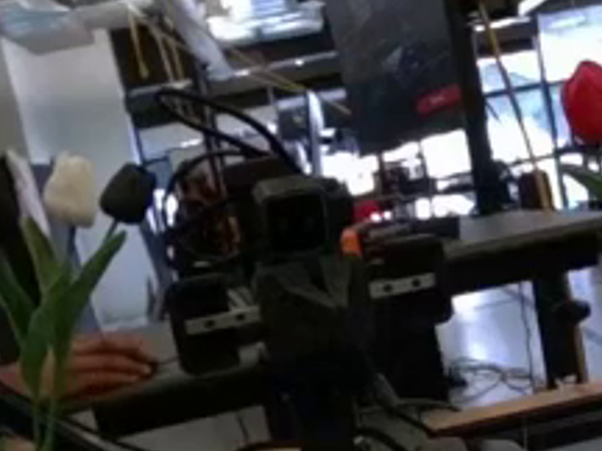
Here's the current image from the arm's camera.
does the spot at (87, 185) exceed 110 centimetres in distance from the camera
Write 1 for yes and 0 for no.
0
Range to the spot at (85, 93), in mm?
5201
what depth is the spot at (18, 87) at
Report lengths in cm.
517.0
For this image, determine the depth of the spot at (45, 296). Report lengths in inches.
23.1
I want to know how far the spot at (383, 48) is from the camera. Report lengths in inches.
53.7
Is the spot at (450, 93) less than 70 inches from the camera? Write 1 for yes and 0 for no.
1
